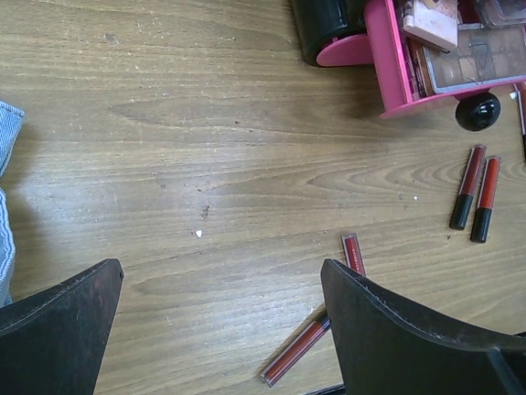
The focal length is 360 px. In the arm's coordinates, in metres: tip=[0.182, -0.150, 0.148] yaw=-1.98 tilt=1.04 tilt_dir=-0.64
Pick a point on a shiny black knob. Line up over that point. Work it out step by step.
Shiny black knob: at (477, 112)
Going straight down, the gripper lands at: (164, 269)
Error right in the picture ~ 0.224 m
Error up in the picture ~ 0.120 m
Picture right, in the arm's axes = (cos(yaw), sin(yaw)) = (cos(-1.98), sin(-1.98)) = (-0.398, -0.917)
Picture up, in the arm's axes = (-sin(yaw), cos(yaw)) = (0.917, -0.398)
Move = error right * picture right + error up * picture up = 0.224 * (-0.398, -0.917) + 0.120 * (0.917, -0.398) = (0.021, -0.253) m
Target = tip + move = (0.182, -0.150) + (0.021, -0.253) = (0.203, -0.403) m
Distance to move = sqrt(0.021**2 + (-0.253)**2) = 0.254 m
Lined up already (within 0.02 m)? 0.254 >= 0.02, so no
